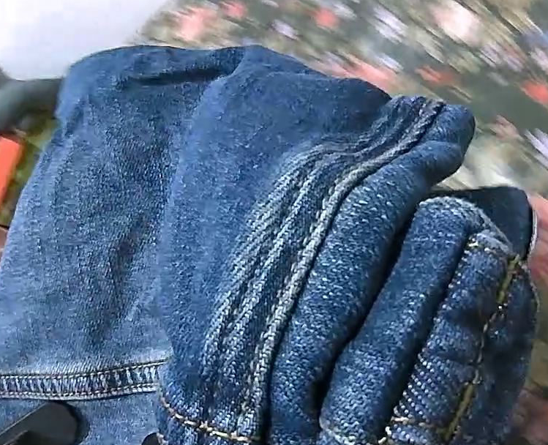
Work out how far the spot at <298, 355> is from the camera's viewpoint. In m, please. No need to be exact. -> Approx. 0.07m.
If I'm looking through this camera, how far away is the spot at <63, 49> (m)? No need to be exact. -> Approx. 1.51m.
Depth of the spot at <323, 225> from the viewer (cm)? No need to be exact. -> Approx. 8cm.
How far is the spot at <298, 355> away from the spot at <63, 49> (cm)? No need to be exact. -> Approx. 180cm.
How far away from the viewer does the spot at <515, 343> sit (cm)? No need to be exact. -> Approx. 7cm.
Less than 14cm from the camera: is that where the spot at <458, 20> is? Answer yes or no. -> No.
